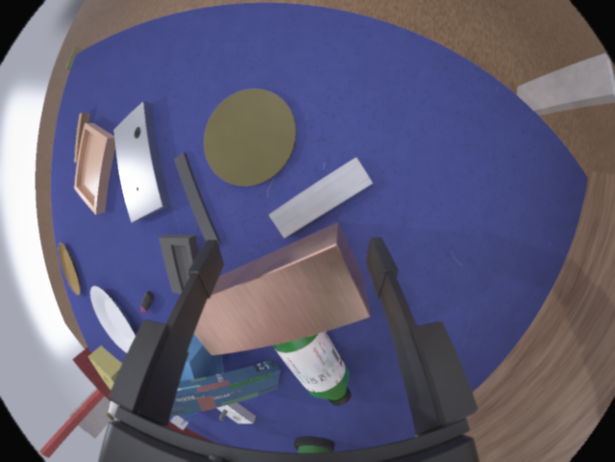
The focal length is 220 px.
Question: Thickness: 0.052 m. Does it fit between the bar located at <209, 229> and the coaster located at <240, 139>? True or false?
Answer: false

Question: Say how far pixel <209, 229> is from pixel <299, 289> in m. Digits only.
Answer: 0.123

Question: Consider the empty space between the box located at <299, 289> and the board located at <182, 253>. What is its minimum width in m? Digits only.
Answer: 0.007

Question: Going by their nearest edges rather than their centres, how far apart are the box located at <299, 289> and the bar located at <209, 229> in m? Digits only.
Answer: 0.032

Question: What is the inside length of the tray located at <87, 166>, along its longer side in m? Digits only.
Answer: 0.105

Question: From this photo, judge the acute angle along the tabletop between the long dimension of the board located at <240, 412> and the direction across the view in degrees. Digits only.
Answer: 55

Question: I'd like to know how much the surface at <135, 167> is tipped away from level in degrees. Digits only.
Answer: 0

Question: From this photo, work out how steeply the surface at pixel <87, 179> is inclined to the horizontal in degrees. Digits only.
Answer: 0

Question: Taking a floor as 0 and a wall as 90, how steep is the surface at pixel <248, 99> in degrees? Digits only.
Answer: 0

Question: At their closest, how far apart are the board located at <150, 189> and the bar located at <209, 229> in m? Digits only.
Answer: 0.027

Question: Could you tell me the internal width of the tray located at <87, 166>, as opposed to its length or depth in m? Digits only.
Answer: 0.092

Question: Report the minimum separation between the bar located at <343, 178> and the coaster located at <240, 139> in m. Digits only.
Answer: 0.026

